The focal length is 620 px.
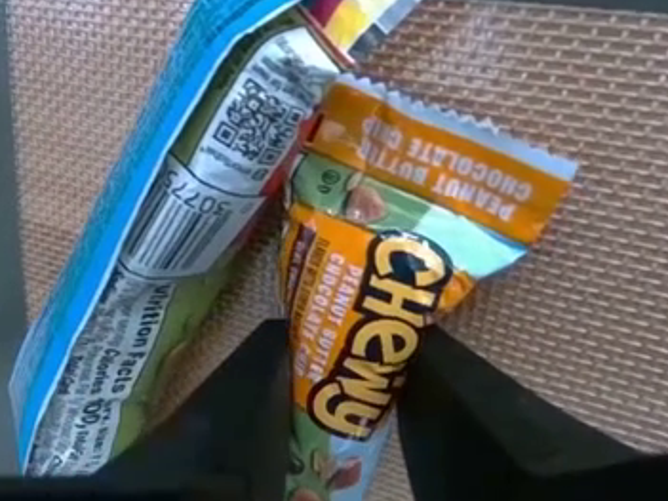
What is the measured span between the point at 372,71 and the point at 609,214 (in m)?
0.043

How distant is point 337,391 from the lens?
9.4 centimetres

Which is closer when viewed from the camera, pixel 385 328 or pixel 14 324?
pixel 385 328

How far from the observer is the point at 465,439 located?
0.072 metres

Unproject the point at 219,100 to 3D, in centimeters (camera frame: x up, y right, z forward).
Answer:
(2.0, -1.5, 8.1)

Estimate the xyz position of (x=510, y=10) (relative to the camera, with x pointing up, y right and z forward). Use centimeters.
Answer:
(3.5, 2.6, 9.2)

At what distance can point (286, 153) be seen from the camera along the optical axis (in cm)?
8.8

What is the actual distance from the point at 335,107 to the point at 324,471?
0.057m

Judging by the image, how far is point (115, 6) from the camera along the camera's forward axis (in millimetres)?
113

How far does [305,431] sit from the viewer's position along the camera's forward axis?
97 millimetres

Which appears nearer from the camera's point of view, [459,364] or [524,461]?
[524,461]

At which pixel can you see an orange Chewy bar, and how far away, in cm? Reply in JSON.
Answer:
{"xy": [375, 311], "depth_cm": 8.9}

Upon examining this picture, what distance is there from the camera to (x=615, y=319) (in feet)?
0.334

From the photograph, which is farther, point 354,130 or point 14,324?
point 14,324

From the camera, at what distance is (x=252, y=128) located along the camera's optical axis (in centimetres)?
8.2

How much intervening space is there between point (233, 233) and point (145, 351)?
0.093ft

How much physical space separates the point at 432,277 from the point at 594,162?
0.103 feet

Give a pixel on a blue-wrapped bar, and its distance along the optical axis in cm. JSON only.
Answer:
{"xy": [185, 195], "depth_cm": 8.7}

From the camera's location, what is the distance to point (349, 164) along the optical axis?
3.63 inches
